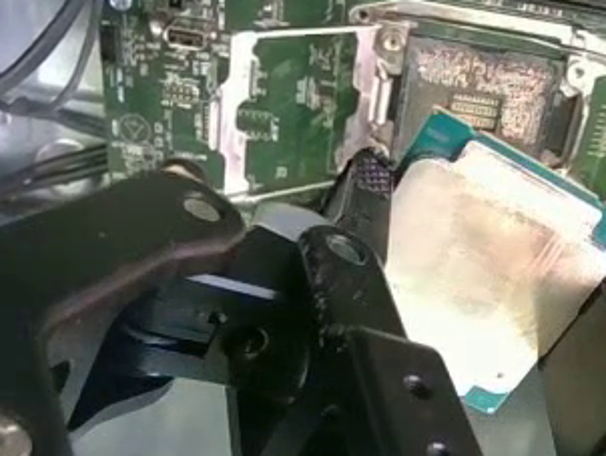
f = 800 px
Input: Tell me the depth offset from pixel column 554, row 250 to the cpu cover at column 295, row 117. Measure in cm.
Output: 18.4 centimeters behind.
Input: Tell me the depth offset from pixel column 412, row 306 to pixel column 27, row 99. Measure in cm.
Output: 20.6 centimeters behind.
Input: Tell me the depth offset from pixel column 191, row 300 to pixel column 468, row 298. Measure in cm.
Output: 4.2 centimeters behind.
Input: Tell me the depth offset from pixel column 69, row 448 to pixel column 135, row 296. Measure in cm.
Output: 2.5 centimeters behind.
Input: Distance of the cpu cover at column 295, row 117 relative to pixel column 554, row 250 in cm?
Output: ~19.5 centimeters
